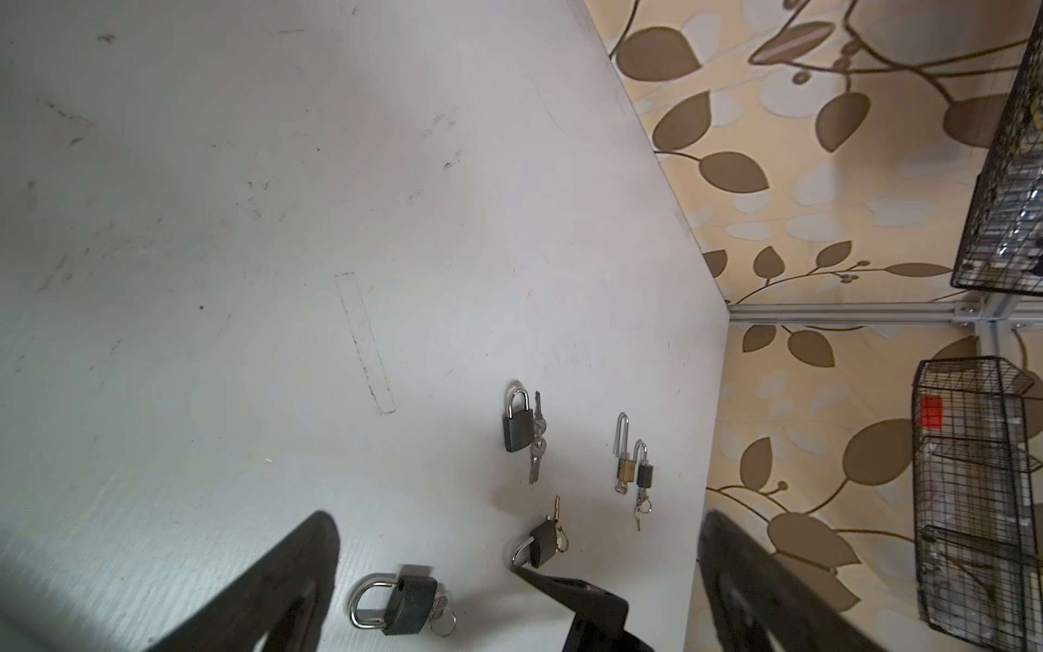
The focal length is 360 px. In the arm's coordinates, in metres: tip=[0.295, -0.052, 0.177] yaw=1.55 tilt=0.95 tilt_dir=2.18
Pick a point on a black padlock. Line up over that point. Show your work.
Black padlock: at (519, 424)
Going straight down, the gripper lands at: (294, 431)
Gap right in the image ≈ 0.174 m
Gap up in the image ≈ -0.022 m
Image right, in the arm's axes = (cos(yaw), sin(yaw)) = (cos(1.55), sin(1.55)) = (0.021, 1.000)
Image up, in the arm's axes = (-sin(yaw), cos(yaw)) = (-1.000, 0.021)
Move = gap right × image right + gap up × image up = 0.174 × (0.021, 1.000) + (-0.022) × (-1.000, 0.021) = (0.026, 0.174) m
New position = tip + move = (0.295, -0.052) + (0.026, 0.174) = (0.321, 0.122) m
Distance to move = √(0.026² + 0.174²) = 0.176 m
Lined up before moving (within 0.02 m)? 0.176 ≥ 0.02, so no
